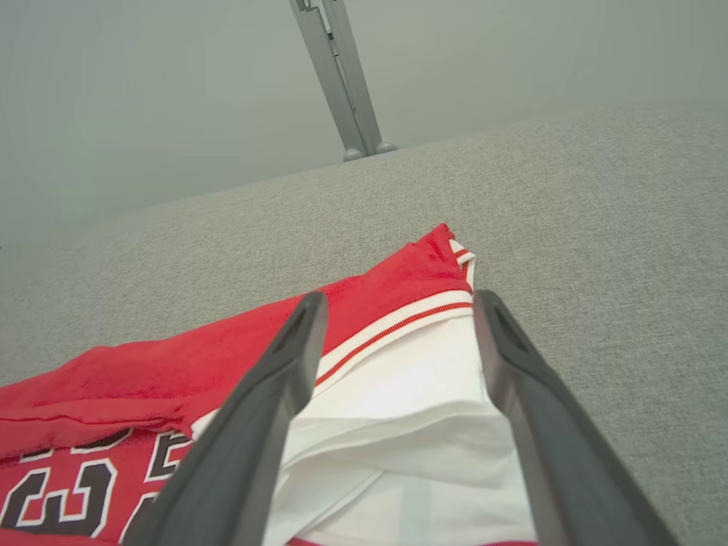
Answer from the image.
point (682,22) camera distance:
0.470 m
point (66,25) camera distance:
0.581 m
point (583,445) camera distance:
0.061 m
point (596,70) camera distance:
0.532 m
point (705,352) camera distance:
0.154 m
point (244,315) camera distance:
0.238 m
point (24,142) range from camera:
0.732 m
